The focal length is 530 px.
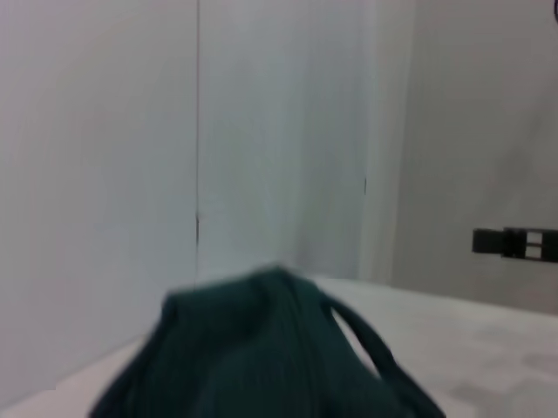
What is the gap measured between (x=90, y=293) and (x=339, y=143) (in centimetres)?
66.2

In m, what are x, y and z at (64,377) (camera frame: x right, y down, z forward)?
(-0.216, 0.172, 0.554)

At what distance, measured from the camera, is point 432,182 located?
4.783 ft

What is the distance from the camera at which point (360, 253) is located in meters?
1.295

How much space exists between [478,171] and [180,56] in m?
1.007

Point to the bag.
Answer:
(261, 358)

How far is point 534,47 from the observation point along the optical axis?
132.3 centimetres

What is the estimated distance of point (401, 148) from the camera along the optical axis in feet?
4.845

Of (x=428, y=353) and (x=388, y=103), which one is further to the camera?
(x=388, y=103)

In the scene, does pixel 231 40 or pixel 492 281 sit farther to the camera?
pixel 492 281

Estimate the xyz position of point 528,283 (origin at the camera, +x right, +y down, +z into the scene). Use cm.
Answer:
(65.2, 18.4, 137.1)

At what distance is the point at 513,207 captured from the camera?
137.2 centimetres

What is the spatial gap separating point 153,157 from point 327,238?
1.852 ft

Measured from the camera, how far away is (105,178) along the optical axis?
0.560 m

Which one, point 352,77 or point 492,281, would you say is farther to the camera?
point 492,281

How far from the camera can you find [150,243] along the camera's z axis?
2.091ft

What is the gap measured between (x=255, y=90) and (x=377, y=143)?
0.576 m

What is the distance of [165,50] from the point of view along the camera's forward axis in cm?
61.3
